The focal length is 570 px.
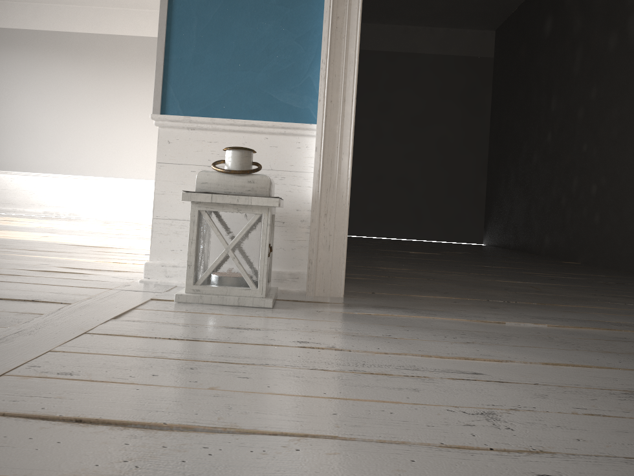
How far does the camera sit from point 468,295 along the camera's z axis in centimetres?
227

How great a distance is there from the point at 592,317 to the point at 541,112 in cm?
465

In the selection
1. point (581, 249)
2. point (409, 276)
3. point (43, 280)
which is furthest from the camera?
point (581, 249)

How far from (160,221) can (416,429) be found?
1.43 m

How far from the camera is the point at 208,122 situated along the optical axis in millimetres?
1981

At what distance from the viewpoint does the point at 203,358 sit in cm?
109

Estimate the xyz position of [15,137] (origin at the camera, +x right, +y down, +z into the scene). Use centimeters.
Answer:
(-427, -142, 799)

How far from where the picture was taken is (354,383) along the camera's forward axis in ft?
3.29

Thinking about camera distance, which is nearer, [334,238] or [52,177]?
[334,238]

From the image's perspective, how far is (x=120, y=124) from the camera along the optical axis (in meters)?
7.98

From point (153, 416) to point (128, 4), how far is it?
8.11 meters

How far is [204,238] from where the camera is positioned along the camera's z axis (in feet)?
5.63

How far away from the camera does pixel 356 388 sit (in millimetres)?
972

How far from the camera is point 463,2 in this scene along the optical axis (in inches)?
273

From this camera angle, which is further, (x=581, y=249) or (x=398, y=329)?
(x=581, y=249)

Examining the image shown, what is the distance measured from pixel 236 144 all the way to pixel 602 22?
4.15 metres

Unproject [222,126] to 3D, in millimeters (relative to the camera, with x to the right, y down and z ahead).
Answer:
(-333, -391, 1990)

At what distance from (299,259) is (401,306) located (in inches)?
15.4

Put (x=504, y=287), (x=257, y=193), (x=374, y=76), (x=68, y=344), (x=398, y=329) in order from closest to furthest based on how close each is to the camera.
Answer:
1. (x=68, y=344)
2. (x=398, y=329)
3. (x=257, y=193)
4. (x=504, y=287)
5. (x=374, y=76)

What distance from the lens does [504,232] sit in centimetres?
708

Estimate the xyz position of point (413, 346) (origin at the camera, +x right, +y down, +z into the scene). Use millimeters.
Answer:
(217, 243, 1302)

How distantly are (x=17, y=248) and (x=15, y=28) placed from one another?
6.36 meters

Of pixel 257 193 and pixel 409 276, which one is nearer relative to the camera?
pixel 257 193
